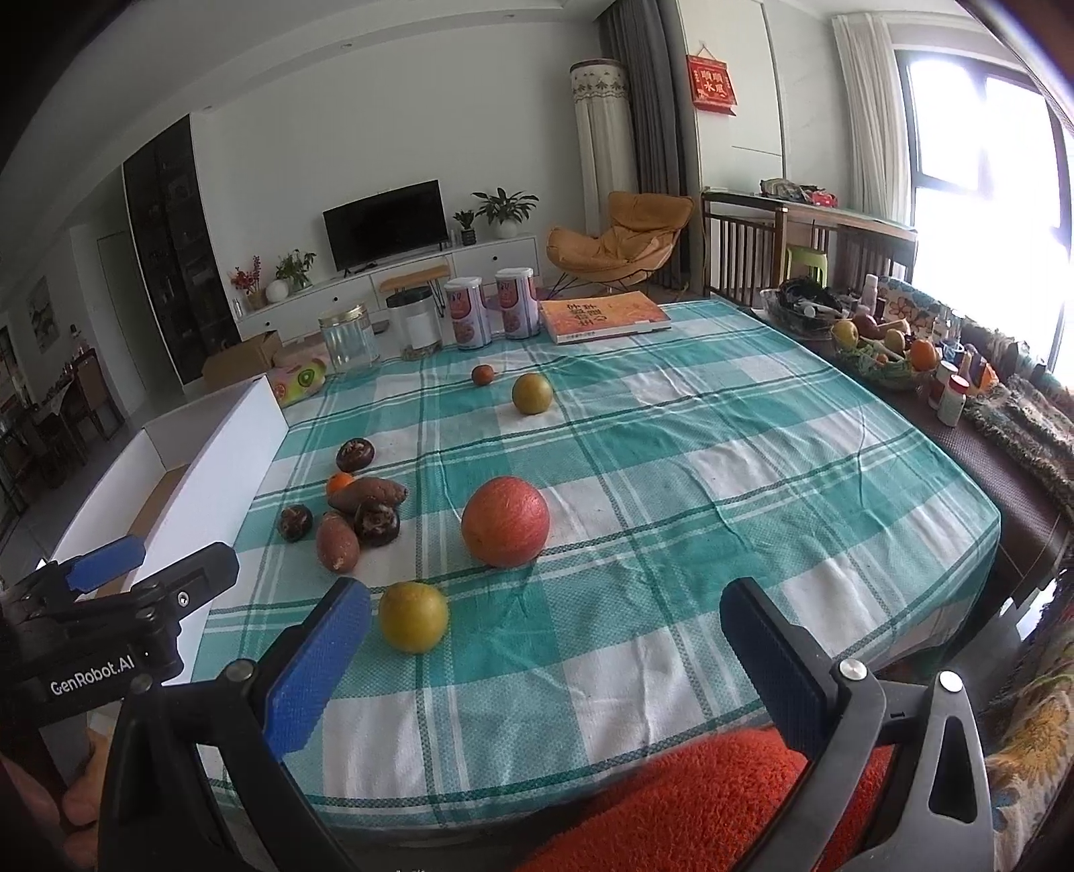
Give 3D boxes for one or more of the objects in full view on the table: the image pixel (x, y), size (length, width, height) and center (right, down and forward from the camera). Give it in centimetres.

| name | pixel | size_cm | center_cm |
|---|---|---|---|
| yellow-green round fruit | [413, 616] | [4.6, 3.7, 4.5] | [-8.3, 12.8, 25.4] |
| red pomegranate | [505, 524] | [6.3, 4.4, 6.4] | [-2.1, 7.5, 30.1] |

